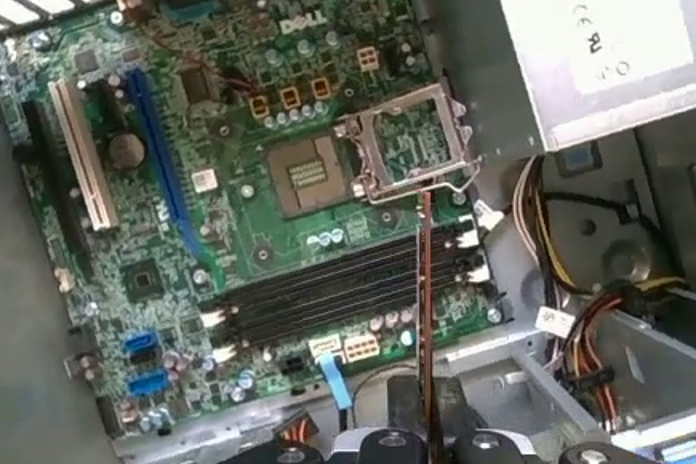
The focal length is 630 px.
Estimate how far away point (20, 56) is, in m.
0.360
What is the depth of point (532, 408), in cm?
38.8
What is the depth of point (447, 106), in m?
0.342
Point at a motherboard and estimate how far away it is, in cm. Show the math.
Pixel: (224, 154)
Endpoints: (46, 243), (464, 128)
Apparent span = √((464 - 46)² + (243 - 128)²) = 434 px
Physical span ≈ 24.9 cm
Depth = focal length × physical span / apparent span = 630 × 24.9 / 434 = 36.1 cm
